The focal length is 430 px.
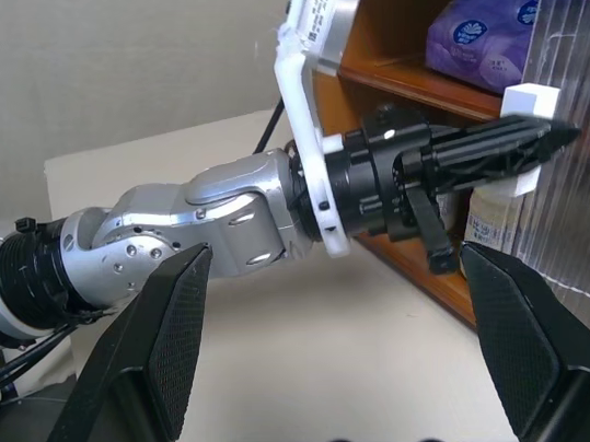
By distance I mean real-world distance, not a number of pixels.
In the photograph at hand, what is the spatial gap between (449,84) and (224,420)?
252mm

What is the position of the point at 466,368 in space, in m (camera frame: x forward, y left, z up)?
(0.266, -0.108, -0.093)

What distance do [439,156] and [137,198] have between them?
0.14 meters

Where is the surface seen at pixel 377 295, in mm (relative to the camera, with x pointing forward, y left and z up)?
(328, -63, -57)

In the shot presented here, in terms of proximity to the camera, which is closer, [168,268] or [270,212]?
[168,268]

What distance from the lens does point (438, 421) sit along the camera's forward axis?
9.29 inches

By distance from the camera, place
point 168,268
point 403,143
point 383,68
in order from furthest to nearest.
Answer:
point 383,68 > point 403,143 > point 168,268

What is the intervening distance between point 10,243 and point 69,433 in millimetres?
203

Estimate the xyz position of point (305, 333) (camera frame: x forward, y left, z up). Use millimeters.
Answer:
(301, -8, -79)

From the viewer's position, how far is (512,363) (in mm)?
81

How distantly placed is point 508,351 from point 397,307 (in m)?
0.24

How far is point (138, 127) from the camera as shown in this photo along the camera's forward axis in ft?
3.08

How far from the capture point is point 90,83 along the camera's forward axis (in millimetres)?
865

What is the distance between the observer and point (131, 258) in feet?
0.68

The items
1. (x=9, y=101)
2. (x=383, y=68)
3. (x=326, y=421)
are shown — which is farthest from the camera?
(x=9, y=101)

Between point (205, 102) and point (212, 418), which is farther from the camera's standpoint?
point (205, 102)

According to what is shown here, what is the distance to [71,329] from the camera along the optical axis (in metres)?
0.24

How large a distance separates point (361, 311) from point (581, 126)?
0.19 m

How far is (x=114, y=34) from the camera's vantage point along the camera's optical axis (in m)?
0.84

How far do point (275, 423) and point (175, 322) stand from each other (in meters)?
0.19

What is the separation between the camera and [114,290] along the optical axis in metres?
0.22

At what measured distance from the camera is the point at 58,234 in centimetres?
22.3

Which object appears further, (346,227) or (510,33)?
(510,33)
